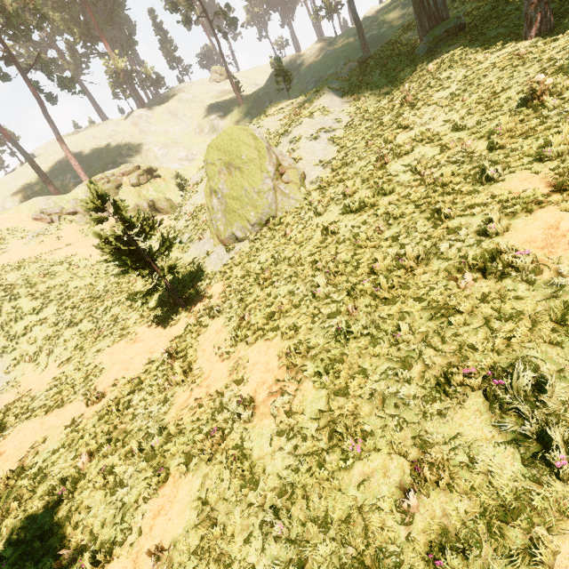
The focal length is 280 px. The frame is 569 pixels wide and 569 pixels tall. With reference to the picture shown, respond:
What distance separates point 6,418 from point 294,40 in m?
99.9

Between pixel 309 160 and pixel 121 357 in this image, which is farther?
pixel 309 160

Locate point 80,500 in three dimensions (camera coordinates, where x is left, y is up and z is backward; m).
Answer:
(4.69, -4.97, -6.54)

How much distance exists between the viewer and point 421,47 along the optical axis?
19625mm

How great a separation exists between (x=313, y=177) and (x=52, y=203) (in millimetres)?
32923

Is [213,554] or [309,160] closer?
[213,554]

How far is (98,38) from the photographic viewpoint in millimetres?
62031

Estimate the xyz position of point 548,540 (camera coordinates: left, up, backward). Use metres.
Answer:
(-2.59, -2.50, -2.79)

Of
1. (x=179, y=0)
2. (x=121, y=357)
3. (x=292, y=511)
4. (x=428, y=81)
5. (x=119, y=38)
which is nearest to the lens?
(x=292, y=511)

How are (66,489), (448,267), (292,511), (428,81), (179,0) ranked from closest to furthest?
(292,511)
(448,267)
(66,489)
(428,81)
(179,0)

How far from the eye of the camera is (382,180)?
33.7ft

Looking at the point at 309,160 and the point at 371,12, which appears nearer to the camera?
the point at 309,160

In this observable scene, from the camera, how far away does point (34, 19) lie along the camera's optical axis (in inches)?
1484

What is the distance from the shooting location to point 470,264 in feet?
18.0

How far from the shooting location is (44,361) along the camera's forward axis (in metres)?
15.8

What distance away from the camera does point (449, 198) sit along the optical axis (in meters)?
7.75

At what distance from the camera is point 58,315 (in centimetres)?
1709

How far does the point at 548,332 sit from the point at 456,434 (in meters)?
1.92

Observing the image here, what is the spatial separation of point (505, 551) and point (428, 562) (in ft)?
2.50

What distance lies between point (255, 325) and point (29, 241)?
29482 mm

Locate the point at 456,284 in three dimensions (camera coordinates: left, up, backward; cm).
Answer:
(-332, -1, -548)

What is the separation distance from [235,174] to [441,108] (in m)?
9.70

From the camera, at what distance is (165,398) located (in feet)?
27.5
